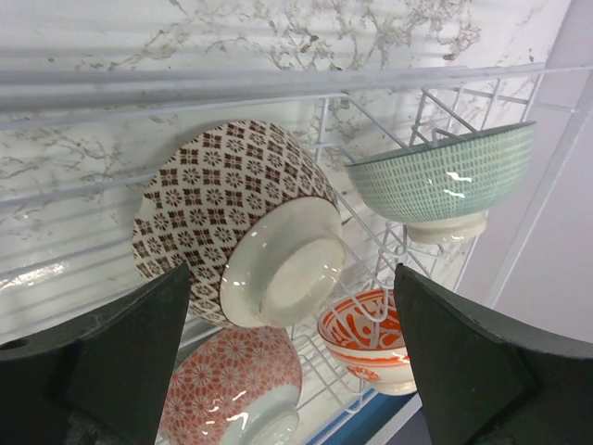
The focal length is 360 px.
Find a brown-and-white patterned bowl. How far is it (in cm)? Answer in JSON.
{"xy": [239, 206], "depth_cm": 15.1}
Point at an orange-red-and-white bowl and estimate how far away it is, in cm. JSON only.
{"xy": [361, 338], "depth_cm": 30.1}
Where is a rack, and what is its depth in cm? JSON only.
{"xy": [446, 97], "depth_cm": 35.2}
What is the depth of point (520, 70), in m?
0.435
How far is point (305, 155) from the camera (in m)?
0.186
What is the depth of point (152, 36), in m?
0.160
